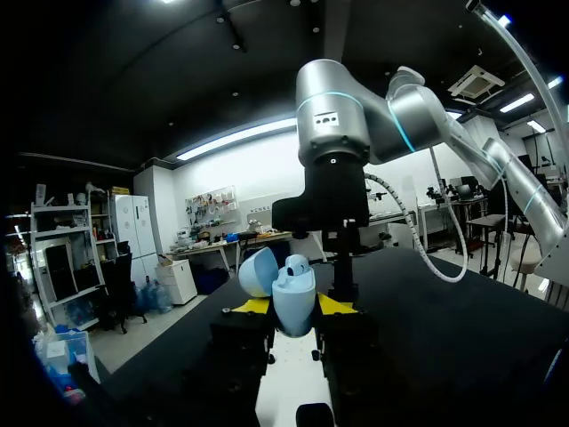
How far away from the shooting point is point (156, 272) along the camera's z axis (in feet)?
6.883

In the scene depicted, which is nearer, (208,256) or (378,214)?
(378,214)

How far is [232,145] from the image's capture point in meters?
3.224

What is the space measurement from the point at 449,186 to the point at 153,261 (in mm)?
5440

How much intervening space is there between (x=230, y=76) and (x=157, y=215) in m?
2.780

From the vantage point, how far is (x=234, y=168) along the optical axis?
3.241 meters

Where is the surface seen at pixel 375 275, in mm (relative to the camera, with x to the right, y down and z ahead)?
(205, 135, 451)

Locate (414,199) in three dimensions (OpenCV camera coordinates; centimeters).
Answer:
(183.1, -37.8, 250.7)

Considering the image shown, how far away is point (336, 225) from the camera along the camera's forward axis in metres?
0.183

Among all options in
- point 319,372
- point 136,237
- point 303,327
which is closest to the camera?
point 303,327

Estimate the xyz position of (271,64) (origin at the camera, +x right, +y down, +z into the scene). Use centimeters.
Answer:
(-41.0, -252.7, 215.6)

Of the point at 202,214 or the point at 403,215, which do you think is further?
the point at 202,214

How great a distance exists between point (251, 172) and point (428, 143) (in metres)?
3.258

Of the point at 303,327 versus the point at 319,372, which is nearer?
the point at 303,327

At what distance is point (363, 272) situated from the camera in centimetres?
49.3

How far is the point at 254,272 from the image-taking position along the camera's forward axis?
96mm

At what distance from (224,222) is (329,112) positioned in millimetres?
3332

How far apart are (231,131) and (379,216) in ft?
8.754

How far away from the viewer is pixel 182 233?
3.134 meters

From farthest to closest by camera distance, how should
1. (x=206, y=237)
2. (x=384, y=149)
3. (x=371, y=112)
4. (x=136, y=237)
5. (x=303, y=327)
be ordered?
(x=206, y=237) > (x=136, y=237) > (x=384, y=149) > (x=371, y=112) > (x=303, y=327)

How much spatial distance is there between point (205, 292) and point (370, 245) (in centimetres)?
278.9

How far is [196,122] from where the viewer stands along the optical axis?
109.54 inches

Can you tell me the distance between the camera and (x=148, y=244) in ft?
8.392
